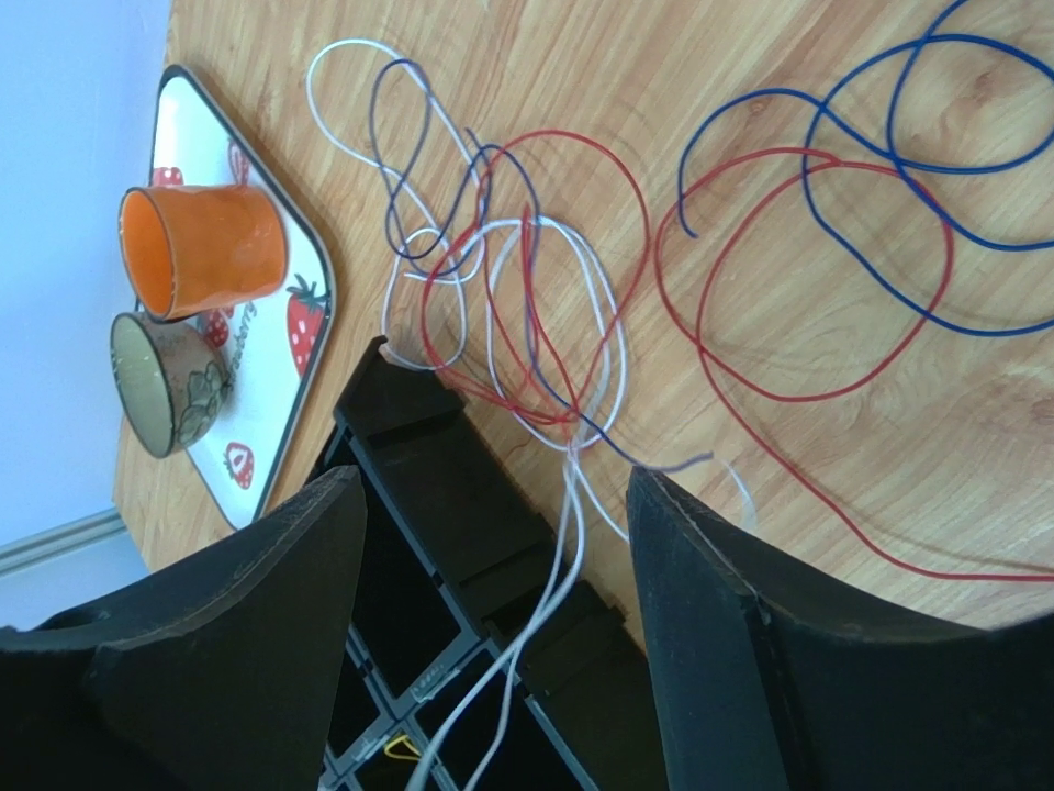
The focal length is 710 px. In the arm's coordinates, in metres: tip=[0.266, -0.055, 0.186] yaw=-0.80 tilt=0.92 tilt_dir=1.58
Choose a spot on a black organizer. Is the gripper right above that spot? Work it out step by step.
Black organizer: pixel (458, 539)
Going straight down, the gripper lands at: (813, 336)
Error right in the picture: about -0.140 m
Error up in the picture: about -0.115 m
Picture right, in the arm's axes = (cos(yaw), sin(yaw)) = (cos(-0.80), sin(-0.80)) = (0.697, -0.717)
Picture up, in the arm's axes = (-sin(yaw), cos(yaw)) = (0.717, 0.697)
Move = error right * picture right + error up * picture up = -0.140 * (0.697, -0.717) + (-0.115) * (0.717, 0.697) = (-0.180, 0.020) m
Target = tip + move = (0.266, -0.055) + (-0.180, 0.020) = (0.086, -0.035) m
Length of the move = sqrt((-0.180)^2 + 0.020^2) = 0.181 m
Lined up (within 0.02 m)? 0.181 >= 0.02, so no
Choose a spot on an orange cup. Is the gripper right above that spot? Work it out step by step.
Orange cup: pixel (200, 232)
Going straight down, the gripper lands at: (813, 336)
Error right in the picture: about -0.368 m
Error up in the picture: about 0.027 m
Picture right, in the arm's axes = (cos(yaw), sin(yaw)) = (cos(-0.80), sin(-0.80)) = (0.697, -0.717)
Picture up, in the arm's axes = (-sin(yaw), cos(yaw)) = (0.717, 0.697)
Move = error right * picture right + error up * picture up = -0.368 * (0.697, -0.717) + 0.027 * (0.717, 0.697) = (-0.237, 0.283) m
Target = tip + move = (0.266, -0.055) + (-0.237, 0.283) = (0.029, 0.228) m
Length of the move = sqrt((-0.237)^2 + 0.283^2) = 0.369 m
Lined up (within 0.02 m)? 0.369 >= 0.02, so no
